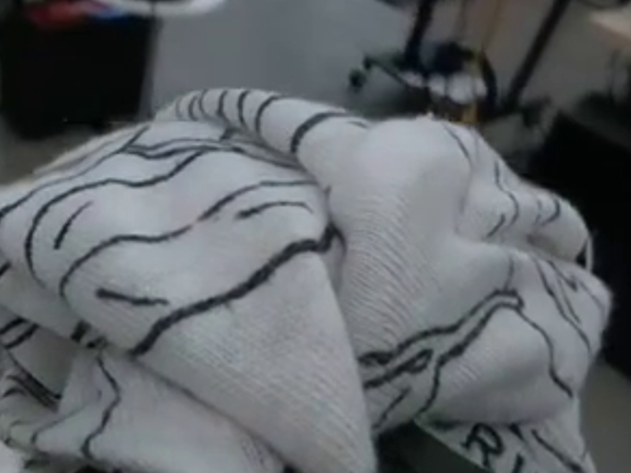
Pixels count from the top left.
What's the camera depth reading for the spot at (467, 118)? Close to 2.67 meters.
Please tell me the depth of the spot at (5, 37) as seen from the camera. The camera is 2.03 meters from the spot at (5, 37).
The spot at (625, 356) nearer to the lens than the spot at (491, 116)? yes
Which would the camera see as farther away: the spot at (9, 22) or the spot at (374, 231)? The farther one is the spot at (9, 22).
